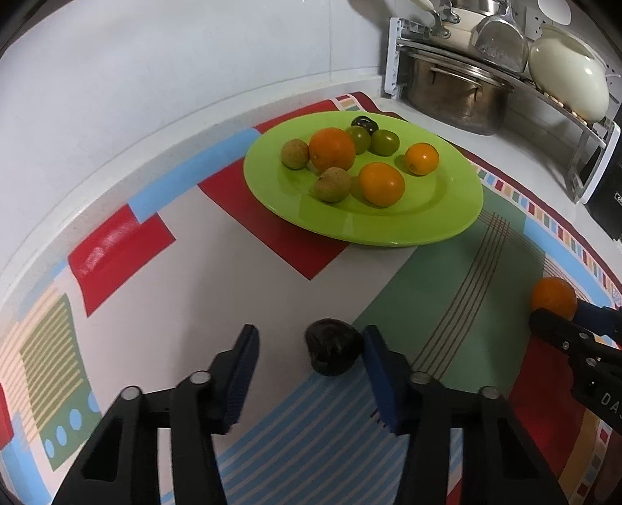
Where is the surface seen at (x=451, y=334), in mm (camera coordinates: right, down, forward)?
(85, 48, 127)

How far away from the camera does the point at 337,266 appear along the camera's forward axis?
0.527ft

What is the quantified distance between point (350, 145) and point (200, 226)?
13.9cm

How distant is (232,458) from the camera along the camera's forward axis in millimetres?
89

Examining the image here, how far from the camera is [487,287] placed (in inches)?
5.70

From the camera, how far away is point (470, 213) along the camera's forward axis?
6.44 inches

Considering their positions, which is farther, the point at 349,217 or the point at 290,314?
the point at 349,217

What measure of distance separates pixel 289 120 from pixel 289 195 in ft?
0.45

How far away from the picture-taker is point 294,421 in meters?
0.10

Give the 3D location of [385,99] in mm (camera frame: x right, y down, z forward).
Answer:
(136, -284, 382)

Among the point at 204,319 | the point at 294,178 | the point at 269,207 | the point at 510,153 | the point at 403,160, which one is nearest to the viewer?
the point at 204,319

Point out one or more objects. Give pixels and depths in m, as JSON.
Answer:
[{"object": "dark fruit", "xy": [333, 352], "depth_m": 0.106}, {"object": "green plate", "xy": [442, 223], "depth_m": 0.160}, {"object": "mat", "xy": [122, 252], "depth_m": 0.172}]

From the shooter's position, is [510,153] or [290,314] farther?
[510,153]

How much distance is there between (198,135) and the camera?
8.57 inches

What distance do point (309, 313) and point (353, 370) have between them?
0.04 m

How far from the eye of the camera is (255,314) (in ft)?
0.46

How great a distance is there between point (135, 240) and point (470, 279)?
26.9 centimetres

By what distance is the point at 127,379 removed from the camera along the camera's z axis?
11.1 centimetres
